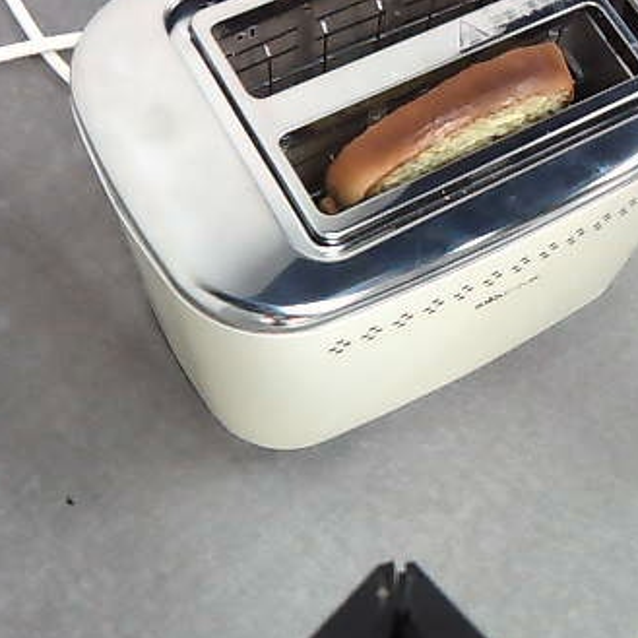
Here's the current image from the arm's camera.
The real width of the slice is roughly 2.6 cm.
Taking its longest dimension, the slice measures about 9.9 cm.
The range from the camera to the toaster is 31.6 cm.
